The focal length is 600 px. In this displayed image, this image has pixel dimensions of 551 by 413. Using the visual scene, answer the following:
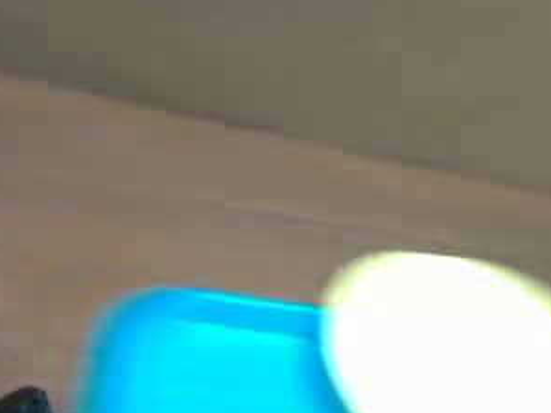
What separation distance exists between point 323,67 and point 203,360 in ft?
1.174

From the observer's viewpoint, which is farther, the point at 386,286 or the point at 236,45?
the point at 236,45

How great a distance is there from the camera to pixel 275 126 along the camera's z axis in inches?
24.84

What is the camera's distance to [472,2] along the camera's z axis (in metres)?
0.570

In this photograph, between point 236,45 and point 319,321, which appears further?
point 236,45

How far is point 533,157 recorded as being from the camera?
0.680 meters

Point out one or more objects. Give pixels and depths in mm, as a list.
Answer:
- tray (187,382): 317 mm
- green plate (472,373): 368 mm

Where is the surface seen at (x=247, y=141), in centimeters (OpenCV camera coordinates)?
(-2.5, -6.4, 59.3)

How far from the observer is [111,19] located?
1.842ft

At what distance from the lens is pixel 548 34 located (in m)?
0.594

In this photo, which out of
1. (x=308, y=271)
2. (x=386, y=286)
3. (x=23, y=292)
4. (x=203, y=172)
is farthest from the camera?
(x=203, y=172)

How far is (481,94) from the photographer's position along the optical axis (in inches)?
24.70

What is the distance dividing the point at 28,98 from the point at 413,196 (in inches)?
14.30

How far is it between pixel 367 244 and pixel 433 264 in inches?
3.67

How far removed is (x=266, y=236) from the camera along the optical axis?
1.503ft

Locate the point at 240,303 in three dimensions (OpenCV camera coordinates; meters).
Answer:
(-0.020, 0.057, 0.360)

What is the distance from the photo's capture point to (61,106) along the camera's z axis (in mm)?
547

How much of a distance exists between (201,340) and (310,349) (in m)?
0.066
